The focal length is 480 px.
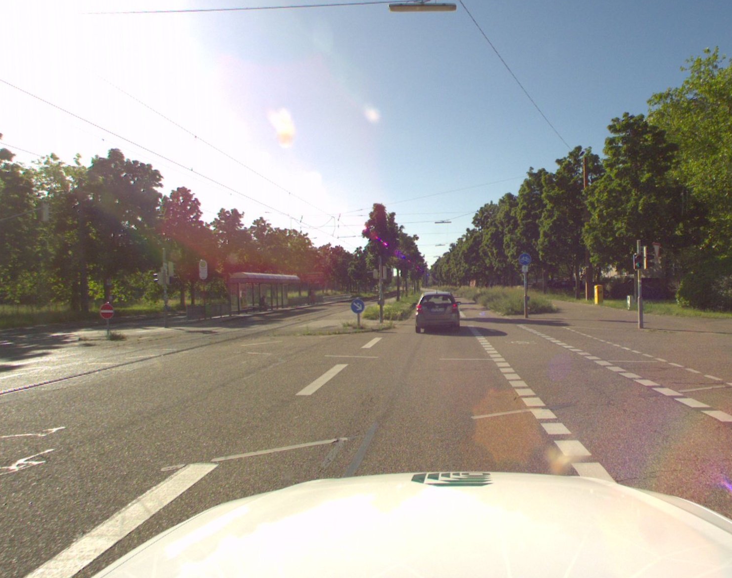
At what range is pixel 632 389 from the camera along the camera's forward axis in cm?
677

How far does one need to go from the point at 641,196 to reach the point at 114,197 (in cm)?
3918

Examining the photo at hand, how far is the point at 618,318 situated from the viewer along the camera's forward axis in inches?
782

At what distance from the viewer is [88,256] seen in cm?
4327

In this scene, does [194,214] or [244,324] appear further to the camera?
[194,214]

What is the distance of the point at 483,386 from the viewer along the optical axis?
25.0ft

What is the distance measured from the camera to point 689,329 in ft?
50.2

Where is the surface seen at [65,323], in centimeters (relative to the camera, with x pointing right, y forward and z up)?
(-1992, 3666, -231)

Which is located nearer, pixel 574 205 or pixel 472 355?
pixel 472 355

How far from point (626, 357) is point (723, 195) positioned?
2025 centimetres

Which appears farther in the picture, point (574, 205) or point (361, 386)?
point (574, 205)

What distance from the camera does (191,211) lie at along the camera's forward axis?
56267 mm

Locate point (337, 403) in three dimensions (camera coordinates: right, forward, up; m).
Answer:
(-0.34, 6.90, -1.59)

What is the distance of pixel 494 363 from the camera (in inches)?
381

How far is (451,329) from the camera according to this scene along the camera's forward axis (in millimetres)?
18624

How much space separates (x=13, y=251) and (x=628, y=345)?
36505 millimetres

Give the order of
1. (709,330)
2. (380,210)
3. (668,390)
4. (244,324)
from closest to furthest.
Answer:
(668,390)
(709,330)
(244,324)
(380,210)

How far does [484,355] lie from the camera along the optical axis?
11.0 metres

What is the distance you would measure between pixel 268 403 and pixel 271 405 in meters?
0.16

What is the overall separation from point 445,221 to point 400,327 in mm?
27763

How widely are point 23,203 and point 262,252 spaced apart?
46.9 m

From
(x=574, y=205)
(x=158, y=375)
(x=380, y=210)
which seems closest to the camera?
(x=158, y=375)

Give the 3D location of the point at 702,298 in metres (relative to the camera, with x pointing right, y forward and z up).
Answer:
(17.15, 22.02, -0.47)
